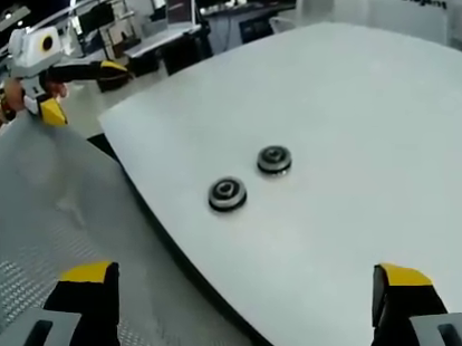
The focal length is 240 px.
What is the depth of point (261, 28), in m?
2.162
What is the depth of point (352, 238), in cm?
20.3
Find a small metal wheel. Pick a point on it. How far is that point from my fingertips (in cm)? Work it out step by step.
Where the fingertips would meet: pixel (253, 259), depth: about 12.5 cm
Small metal wheel: pixel (227, 192), depth: about 25.3 cm
Forward = object depth - fingertip depth = 25.3 - 12.5 = 12.8 cm
Right of the fingertips: about -2.5 cm
Down from the fingertips: about -1.7 cm
Straight-line distance = sqrt(forward^2 + right^2 + down^2) = sqrt(12.8^2 + (-2.5)^2 + (-1.7)^2) = 13.2 cm
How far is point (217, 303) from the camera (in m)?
0.190
